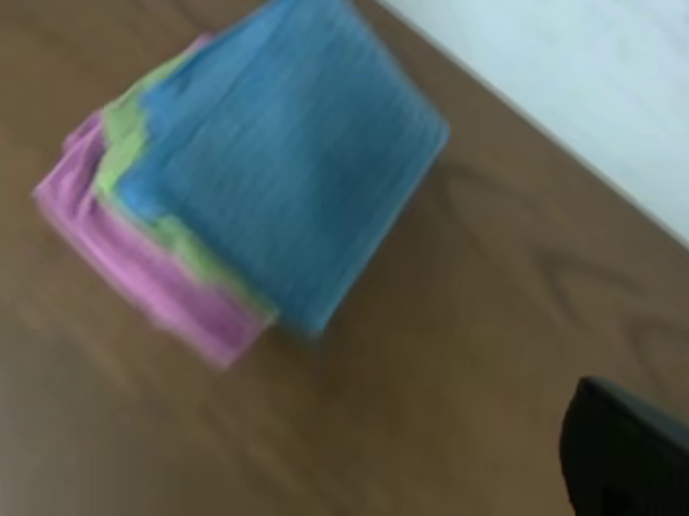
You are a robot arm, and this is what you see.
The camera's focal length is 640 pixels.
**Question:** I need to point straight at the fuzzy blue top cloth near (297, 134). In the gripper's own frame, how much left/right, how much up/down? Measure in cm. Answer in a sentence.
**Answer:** It's 1.5 cm to the right and 4.5 cm down in the gripper's frame.

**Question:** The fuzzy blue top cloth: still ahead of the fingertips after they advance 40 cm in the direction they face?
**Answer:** no

